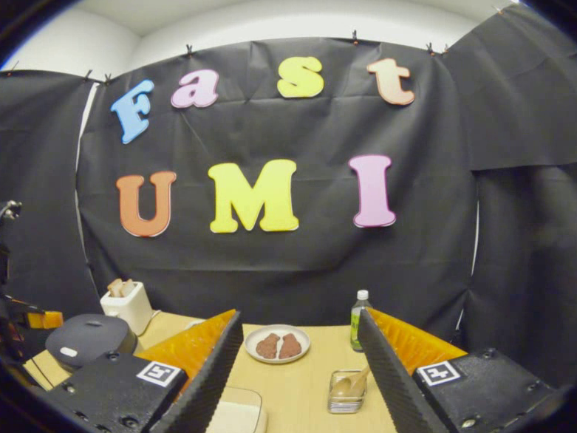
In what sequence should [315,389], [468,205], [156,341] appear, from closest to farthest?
[315,389] → [156,341] → [468,205]

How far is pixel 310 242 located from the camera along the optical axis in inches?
35.29

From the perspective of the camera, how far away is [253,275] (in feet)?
2.98

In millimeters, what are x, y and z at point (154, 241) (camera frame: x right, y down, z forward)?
(-567, 115, 882)

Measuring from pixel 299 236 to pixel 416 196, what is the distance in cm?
50.7

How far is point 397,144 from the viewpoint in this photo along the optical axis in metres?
0.85

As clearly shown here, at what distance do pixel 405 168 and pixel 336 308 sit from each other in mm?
709

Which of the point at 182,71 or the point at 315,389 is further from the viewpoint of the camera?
the point at 182,71

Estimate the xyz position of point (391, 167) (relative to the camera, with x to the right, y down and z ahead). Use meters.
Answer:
(0.409, -0.224, 0.858)

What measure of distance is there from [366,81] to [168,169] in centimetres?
96.7

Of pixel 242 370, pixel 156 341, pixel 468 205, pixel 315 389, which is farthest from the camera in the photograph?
pixel 468 205

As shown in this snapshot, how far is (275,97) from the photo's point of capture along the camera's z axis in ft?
2.89

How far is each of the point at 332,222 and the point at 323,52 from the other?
92.1 cm

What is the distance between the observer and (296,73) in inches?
34.22

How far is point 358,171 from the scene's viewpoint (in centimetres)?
88.2

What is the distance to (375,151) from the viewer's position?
0.87 meters

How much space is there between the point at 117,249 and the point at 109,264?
97 mm

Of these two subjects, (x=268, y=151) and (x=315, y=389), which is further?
(x=268, y=151)

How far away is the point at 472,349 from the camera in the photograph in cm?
63.5

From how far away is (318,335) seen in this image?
2.270ft

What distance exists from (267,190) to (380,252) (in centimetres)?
52.3

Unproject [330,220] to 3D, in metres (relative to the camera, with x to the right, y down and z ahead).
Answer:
(0.160, 0.017, 0.892)
